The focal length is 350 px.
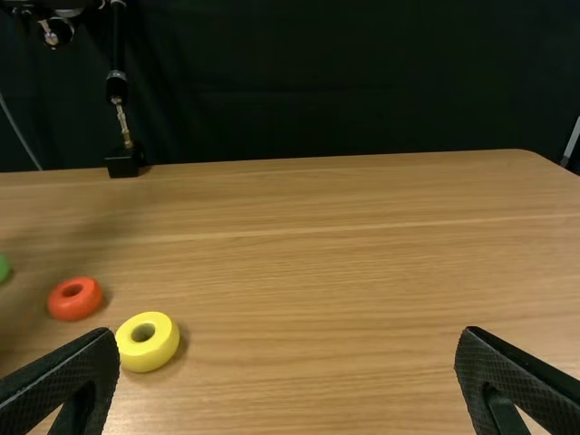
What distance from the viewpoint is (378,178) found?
53.9 centimetres

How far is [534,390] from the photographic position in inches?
2.55

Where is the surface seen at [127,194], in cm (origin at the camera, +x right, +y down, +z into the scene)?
(-23.3, -3.7, 52.1)

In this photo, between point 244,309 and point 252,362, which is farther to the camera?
point 244,309

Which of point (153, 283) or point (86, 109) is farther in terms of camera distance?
point (86, 109)

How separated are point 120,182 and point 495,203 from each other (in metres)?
0.550

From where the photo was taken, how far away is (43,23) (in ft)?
1.476

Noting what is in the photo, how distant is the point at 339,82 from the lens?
67.0cm

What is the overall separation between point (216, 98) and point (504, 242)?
0.539 m

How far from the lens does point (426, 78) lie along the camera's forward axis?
674 millimetres

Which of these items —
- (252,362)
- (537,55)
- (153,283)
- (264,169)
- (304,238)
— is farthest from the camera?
(537,55)

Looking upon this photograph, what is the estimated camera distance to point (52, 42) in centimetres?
46.4

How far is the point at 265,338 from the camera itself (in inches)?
11.26

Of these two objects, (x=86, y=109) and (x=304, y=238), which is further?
(x=86, y=109)

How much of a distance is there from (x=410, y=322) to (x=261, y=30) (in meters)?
0.553

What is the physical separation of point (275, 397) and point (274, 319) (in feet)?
0.234

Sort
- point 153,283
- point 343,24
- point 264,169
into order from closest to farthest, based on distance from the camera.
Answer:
point 153,283
point 264,169
point 343,24

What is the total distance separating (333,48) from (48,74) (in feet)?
1.693

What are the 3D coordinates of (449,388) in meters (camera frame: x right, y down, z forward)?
(0.116, 0.119, 0.244)

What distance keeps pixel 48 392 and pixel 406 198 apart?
46.8 centimetres

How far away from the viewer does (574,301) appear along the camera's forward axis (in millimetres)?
310

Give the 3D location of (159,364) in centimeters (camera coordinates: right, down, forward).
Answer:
(-9.3, 10.8, 25.9)

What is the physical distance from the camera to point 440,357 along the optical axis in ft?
0.872
